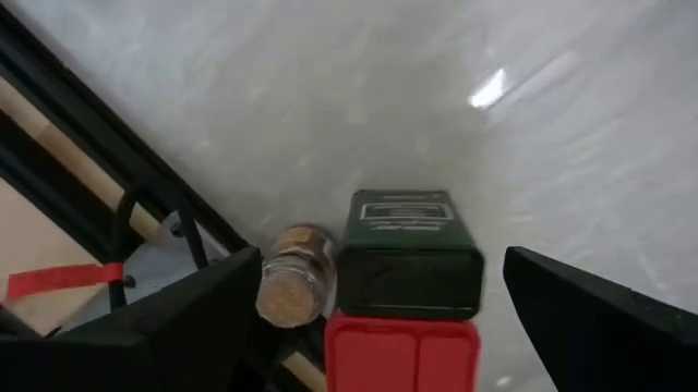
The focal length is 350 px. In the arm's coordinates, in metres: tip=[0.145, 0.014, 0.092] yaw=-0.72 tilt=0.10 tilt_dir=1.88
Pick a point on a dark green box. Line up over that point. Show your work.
Dark green box: at (410, 265)
Spot straight below the gripper: (384, 177)
Offset right in the picture ≈ 0.010 m
Offset up in the picture ≈ -0.018 m
Picture right, in the arm's axes = (cos(yaw), sin(yaw)) = (cos(-0.72), sin(-0.72)) = (0.752, -0.659)
Picture up, in the arm's axes = (-sin(yaw), cos(yaw)) = (0.659, 0.752)
Move = offset right × picture right + offset up × picture up = 0.010 × (0.752, -0.659) + (-0.018) × (0.659, 0.752) = (-0.004, -0.020) m
Goal = tip + move = (0.145, 0.014) + (-0.004, -0.020) = (0.141, -0.006) m
Length of the move = √((-0.004)² + (-0.020)²) = 0.02040 m
Lined up to begin with (within 0.02 m)? 0.02040 ≥ 0.02, so no
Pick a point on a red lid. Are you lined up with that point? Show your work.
Red lid: at (396, 355)
Spot straight below the gripper: (384, 177)
Offset right in the picture ≈ 0.006 m
Offset up in the picture ≈ -0.063 m
Picture right, in the arm's axes = (cos(yaw), sin(yaw)) = (cos(-0.72), sin(-0.72)) = (0.752, -0.659)
Picture up, in the arm's axes = (-sin(yaw), cos(yaw)) = (0.659, 0.752)
Move = offset right × picture right + offset up × picture up = 0.006 × (0.752, -0.659) + (-0.063) × (0.659, 0.752) = (-0.037, -0.051) m
Goal = tip + move = (0.145, 0.014) + (-0.037, -0.051) = (0.108, -0.037) m
Length of the move = √((-0.037)² + (-0.051)²) = 0.063 m
Lined up (within 0.02 m)? 0.063 ≥ 0.02, so no
